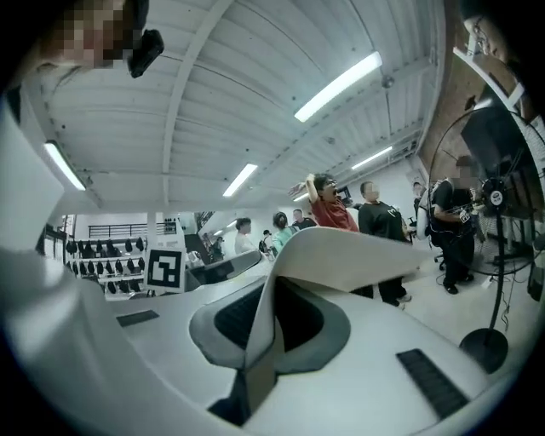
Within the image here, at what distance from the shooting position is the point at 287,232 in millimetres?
1567

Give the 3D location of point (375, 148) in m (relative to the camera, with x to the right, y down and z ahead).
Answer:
(2.843, -1.751, 2.733)

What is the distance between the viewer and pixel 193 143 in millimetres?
1760

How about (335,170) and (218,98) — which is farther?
(335,170)

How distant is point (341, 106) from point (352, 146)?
1.466 meters

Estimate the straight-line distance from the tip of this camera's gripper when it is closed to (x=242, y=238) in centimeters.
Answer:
183.4

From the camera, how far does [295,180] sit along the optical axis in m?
4.051

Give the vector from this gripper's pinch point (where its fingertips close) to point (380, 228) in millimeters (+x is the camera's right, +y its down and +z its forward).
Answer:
(1221, 125, 1082)

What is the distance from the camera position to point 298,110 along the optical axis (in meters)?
1.273

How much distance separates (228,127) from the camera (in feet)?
5.557

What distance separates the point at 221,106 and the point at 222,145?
73.5 cm

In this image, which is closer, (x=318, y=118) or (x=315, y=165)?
(x=318, y=118)

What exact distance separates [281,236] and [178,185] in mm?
2738

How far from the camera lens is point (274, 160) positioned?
277.9 cm

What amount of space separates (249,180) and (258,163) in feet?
2.511

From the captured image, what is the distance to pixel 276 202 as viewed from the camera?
4681 millimetres

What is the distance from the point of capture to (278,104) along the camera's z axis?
1.496 metres

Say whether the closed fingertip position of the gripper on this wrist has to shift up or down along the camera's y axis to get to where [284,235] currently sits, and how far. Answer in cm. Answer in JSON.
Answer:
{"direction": "down", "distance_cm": 22.4}

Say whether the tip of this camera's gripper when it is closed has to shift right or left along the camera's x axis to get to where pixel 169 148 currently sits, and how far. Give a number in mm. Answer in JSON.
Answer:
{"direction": "left", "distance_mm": 1487}

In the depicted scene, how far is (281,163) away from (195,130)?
1745 mm

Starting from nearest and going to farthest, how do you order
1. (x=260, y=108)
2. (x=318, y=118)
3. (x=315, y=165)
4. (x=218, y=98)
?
(x=218, y=98) → (x=260, y=108) → (x=318, y=118) → (x=315, y=165)

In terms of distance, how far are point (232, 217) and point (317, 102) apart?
4.164 metres

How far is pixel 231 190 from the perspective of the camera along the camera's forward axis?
275.1cm

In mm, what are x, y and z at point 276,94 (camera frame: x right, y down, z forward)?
(61, -1557, 1336)

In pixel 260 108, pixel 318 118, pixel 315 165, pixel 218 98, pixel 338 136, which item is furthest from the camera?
pixel 315 165

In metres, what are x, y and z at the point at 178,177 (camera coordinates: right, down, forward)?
(-1.935, -0.731, 2.290)
